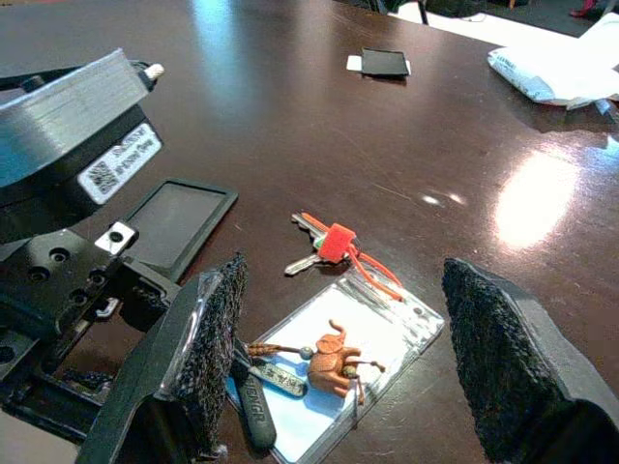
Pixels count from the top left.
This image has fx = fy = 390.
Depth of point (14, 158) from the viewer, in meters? From the viewpoint of this photo, point (14, 158) is 0.089 meters away.
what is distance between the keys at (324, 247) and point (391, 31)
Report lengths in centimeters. The distance of the keys at (324, 247) from point (391, 31) is about 52.7 centimeters.
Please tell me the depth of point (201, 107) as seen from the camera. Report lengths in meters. The camera sees point (201, 107) at a depth of 0.413 meters.
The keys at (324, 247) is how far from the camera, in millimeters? The estimated depth of the keys at (324, 247) from the camera is 253 millimeters.
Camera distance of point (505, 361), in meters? Point (505, 361) is at a depth of 0.076 meters.
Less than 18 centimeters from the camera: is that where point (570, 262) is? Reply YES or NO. NO
